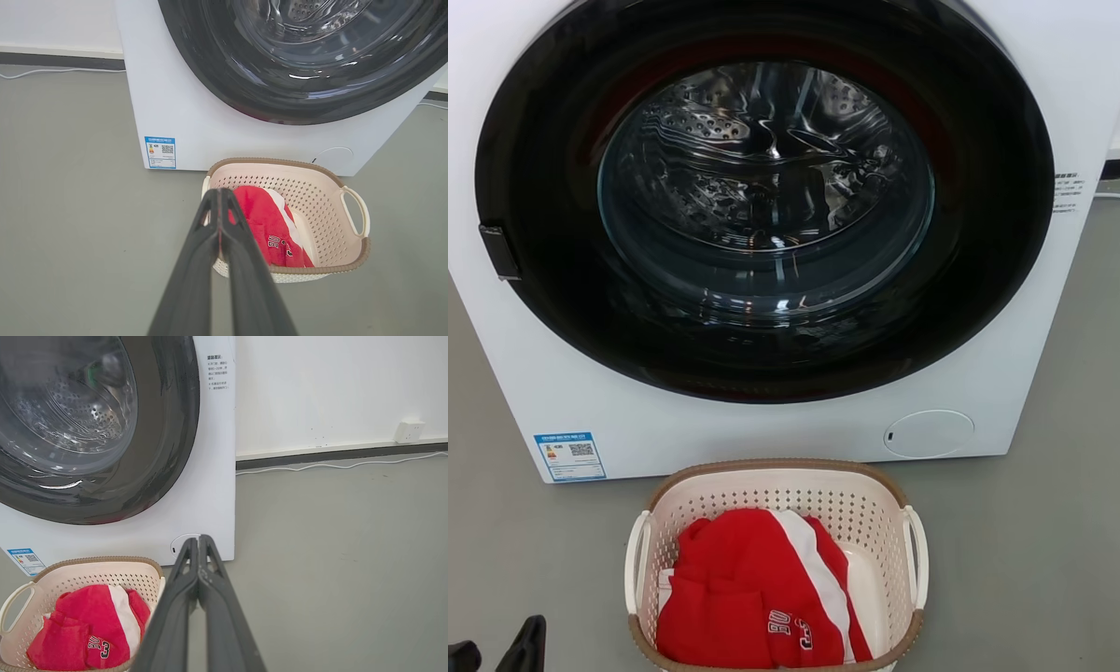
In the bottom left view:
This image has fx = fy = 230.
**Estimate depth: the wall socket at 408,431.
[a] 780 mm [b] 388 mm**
a

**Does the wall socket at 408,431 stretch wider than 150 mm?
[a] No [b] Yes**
a

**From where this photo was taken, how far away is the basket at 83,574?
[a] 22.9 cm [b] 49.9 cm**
b

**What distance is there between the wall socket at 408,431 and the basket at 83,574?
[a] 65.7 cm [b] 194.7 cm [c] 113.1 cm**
c

